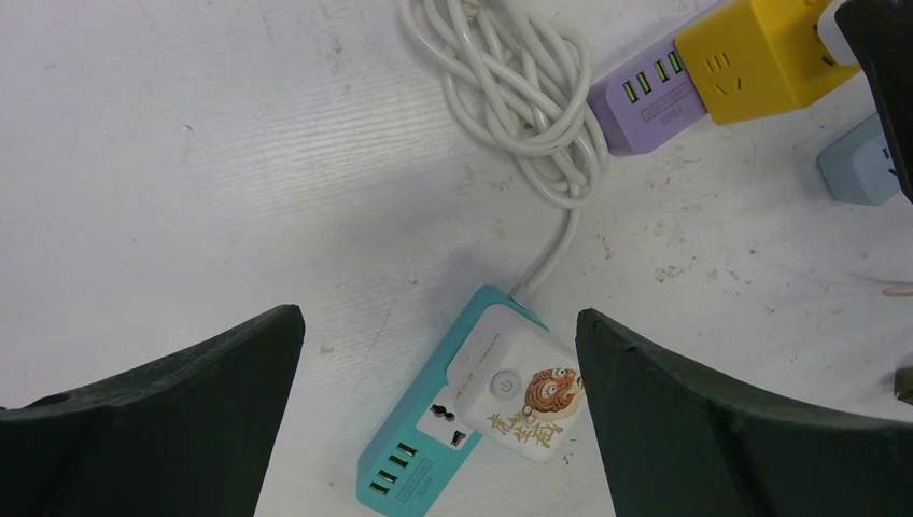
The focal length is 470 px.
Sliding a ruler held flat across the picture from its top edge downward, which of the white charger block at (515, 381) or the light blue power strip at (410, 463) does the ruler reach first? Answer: The white charger block
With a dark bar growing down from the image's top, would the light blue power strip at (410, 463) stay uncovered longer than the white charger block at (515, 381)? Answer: Yes
